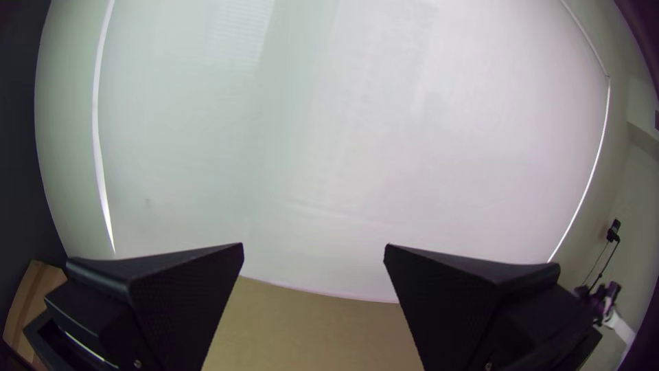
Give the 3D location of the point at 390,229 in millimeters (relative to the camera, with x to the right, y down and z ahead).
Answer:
(187, 100, 557)

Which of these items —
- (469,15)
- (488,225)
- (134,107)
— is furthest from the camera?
(488,225)

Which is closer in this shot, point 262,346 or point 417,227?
point 262,346

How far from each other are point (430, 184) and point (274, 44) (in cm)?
45.0

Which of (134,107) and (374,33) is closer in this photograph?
(374,33)

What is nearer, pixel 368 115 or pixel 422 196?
pixel 368 115

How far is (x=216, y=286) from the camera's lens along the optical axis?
7.8cm

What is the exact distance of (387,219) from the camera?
54.4 cm

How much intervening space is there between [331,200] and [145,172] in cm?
47.1

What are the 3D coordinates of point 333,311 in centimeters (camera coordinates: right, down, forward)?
(5.0, 33.3, 58.1)

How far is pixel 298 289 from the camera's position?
625 millimetres

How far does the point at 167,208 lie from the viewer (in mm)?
530

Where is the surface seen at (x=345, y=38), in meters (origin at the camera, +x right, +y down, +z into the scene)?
(0.058, -0.283, 0.382)

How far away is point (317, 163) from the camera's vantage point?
48.6cm

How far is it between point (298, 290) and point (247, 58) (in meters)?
0.588

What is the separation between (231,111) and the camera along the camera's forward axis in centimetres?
43.9

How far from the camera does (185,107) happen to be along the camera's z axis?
43.1 centimetres

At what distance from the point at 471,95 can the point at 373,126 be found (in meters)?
0.252

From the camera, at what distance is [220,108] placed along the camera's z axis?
1.430ft

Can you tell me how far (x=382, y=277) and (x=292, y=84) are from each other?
0.547 metres

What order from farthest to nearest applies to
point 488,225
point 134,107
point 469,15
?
point 488,225
point 134,107
point 469,15

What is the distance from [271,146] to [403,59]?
322 millimetres

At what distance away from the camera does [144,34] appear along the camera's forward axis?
351mm
